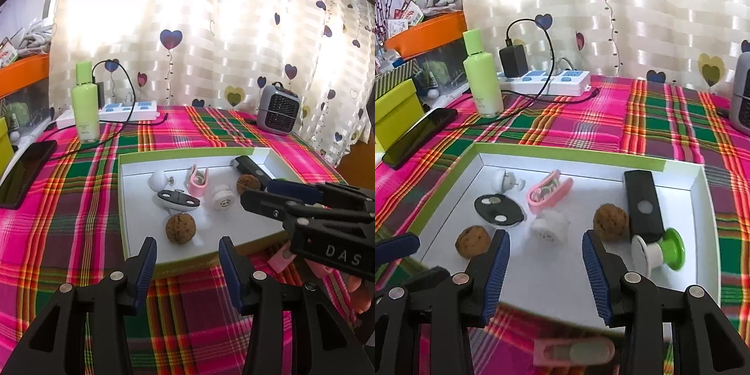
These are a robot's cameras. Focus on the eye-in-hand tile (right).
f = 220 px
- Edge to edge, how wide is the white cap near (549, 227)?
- That'd be about 0.027 meters.
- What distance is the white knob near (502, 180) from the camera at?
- Its depth is about 0.213 meters.
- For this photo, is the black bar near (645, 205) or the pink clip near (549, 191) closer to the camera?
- That's the black bar.
